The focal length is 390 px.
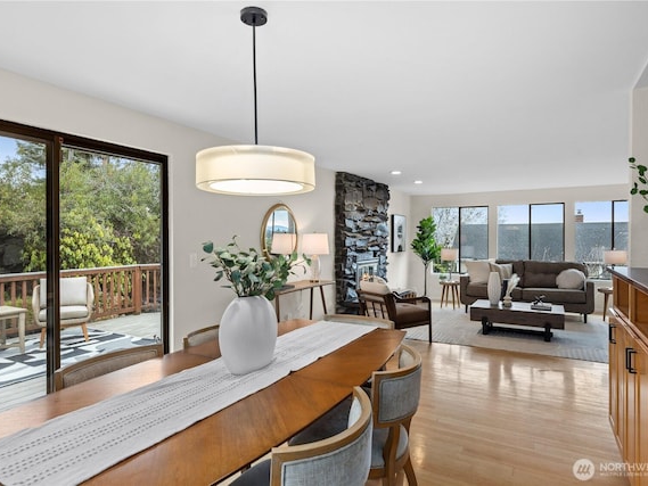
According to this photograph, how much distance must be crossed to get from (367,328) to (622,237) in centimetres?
702

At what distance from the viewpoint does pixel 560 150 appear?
4591 mm

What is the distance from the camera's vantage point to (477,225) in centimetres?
857

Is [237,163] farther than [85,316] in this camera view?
No

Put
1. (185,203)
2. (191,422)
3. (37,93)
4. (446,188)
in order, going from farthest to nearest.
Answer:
(446,188) > (185,203) > (37,93) > (191,422)

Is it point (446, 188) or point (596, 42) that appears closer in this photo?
point (596, 42)

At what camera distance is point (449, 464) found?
7.61ft

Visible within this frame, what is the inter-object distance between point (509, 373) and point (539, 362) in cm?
62

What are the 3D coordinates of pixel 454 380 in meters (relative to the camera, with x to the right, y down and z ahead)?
(1.22, 1.28, 3.68)

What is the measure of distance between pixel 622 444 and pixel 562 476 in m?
0.36

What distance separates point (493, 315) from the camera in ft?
17.6

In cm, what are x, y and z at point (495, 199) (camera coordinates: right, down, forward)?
(361, -91, 834)

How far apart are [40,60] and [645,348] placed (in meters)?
3.33

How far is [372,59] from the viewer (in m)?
2.25

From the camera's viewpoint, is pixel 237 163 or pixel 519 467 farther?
pixel 519 467

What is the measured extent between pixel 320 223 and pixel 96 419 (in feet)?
14.8

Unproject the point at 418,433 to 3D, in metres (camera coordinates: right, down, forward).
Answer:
(0.64, 1.30, 2.69)

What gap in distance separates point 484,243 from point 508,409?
5.91 m

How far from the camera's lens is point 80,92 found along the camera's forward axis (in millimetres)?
2678

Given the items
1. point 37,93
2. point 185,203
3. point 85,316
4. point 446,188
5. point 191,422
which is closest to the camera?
point 191,422

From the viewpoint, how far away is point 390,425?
151 cm

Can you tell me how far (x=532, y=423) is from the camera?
283 centimetres

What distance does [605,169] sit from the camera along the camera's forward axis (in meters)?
5.69
